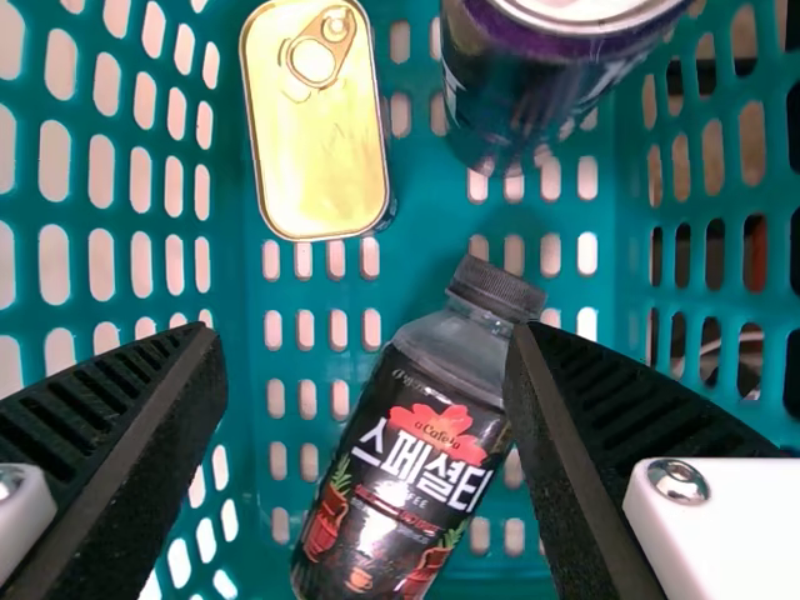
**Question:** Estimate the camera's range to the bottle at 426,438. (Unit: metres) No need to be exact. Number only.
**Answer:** 0.19

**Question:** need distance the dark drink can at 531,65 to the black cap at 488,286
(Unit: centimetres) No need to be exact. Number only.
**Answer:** 10

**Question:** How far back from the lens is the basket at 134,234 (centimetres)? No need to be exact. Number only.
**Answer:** 19

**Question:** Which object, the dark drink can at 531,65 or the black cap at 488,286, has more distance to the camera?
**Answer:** black cap

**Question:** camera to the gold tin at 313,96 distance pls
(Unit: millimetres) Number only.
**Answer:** 202

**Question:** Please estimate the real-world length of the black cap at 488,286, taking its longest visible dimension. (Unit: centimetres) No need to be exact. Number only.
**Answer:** 4

